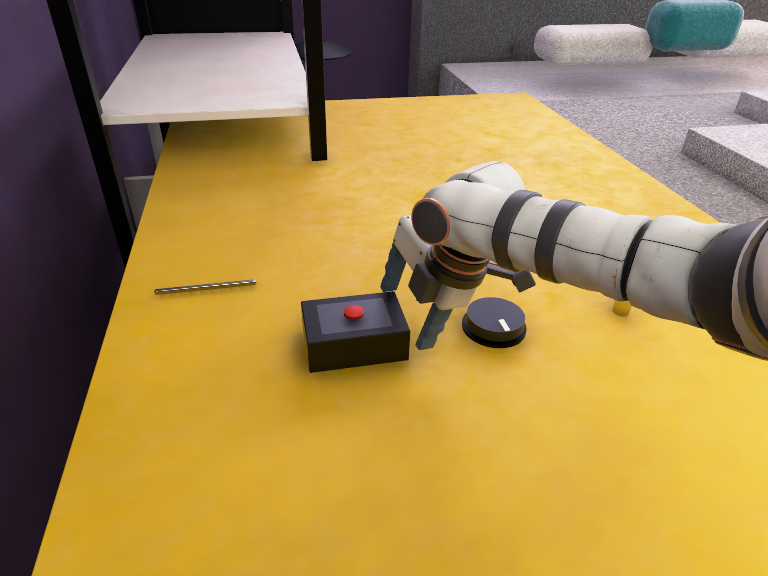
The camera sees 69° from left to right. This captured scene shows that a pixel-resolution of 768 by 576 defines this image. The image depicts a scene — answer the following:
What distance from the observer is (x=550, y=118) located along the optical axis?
5.136 feet

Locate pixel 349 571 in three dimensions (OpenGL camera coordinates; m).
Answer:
(-0.031, -0.253, -0.495)

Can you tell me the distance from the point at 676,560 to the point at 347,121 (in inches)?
50.22

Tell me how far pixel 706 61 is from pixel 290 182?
2.645 metres

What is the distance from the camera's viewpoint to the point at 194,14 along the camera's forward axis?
181.8cm

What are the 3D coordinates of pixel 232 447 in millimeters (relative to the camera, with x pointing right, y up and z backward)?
(-165, -174, -604)

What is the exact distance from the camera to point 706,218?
1.077m

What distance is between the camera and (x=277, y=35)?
1847 mm

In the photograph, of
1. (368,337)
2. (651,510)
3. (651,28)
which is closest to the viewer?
(651,510)

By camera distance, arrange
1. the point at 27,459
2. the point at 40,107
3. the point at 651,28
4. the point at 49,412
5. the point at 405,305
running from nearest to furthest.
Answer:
the point at 405,305, the point at 27,459, the point at 49,412, the point at 40,107, the point at 651,28

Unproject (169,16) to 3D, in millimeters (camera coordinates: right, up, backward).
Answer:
(-699, 885, -1806)

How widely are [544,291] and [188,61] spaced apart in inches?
47.64

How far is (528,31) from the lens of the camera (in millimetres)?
2669

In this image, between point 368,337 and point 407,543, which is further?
point 368,337

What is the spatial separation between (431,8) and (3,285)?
6.995 ft

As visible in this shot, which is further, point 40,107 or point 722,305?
point 40,107

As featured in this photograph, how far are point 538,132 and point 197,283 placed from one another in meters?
1.010

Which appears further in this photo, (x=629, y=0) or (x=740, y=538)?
(x=629, y=0)

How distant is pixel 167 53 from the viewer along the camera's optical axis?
160.1 centimetres

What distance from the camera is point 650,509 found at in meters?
0.552

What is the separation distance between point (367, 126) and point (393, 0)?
5.551 ft

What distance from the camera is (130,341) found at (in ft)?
2.441

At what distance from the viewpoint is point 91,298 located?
5.301 ft
